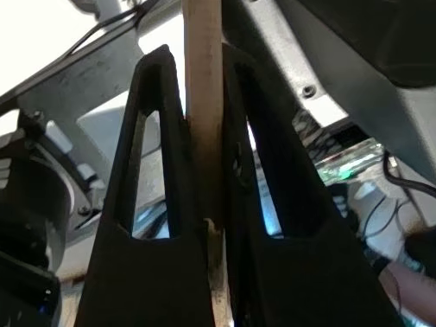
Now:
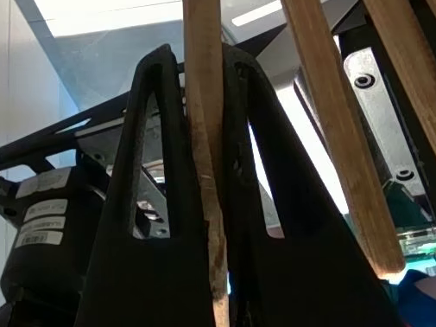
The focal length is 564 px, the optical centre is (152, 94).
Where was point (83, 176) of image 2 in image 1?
[25, 138]
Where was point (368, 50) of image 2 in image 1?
out of view
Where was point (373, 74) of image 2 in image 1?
out of view
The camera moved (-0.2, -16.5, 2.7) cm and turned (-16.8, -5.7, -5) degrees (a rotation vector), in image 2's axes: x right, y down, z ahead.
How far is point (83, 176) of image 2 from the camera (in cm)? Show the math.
Same point in image 1: (25, 138)
Lens distortion: small
With the camera's turn undone = (25, 138) rotated by (16.8, 5.7, 5) degrees = (85, -38)
Disparity in y = -38 - 176 = -214 px
Pixels from centre = -38 - 94 = -132 px
Depth = (focal length × move down - pixels from centre × move ahead) / disparity = (564 × (-16.5) - (-132) × 2.7) / (-214) = (-9306 - (-356.4)) / (-214) = -8949.6 / (-214) = 41.8 cm
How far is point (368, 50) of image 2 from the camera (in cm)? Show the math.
Same point in image 1: out of view, so can't triangulate
Depth ≈ 31.2 cm
